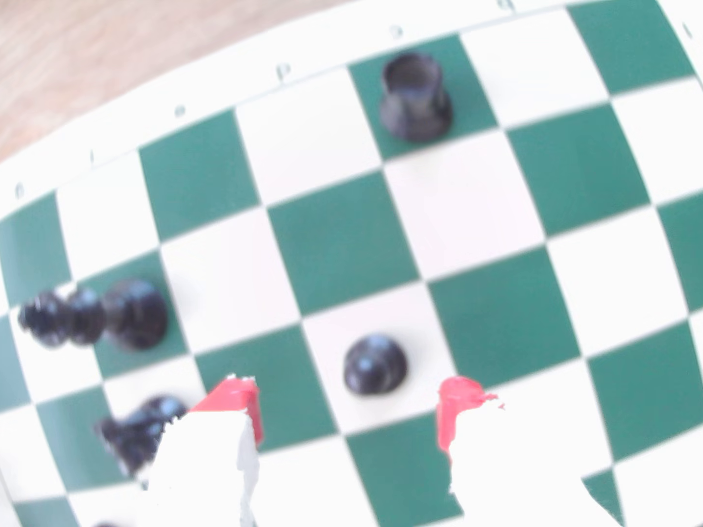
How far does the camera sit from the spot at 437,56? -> approximately 17.7 centimeters
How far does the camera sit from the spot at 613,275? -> approximately 16.4 centimeters
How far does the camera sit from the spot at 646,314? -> approximately 16.2 centimeters
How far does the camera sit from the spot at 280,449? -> approximately 17.4 centimeters
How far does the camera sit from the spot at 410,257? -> approximately 17.3 centimeters
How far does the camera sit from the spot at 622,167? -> approximately 16.6 centimeters
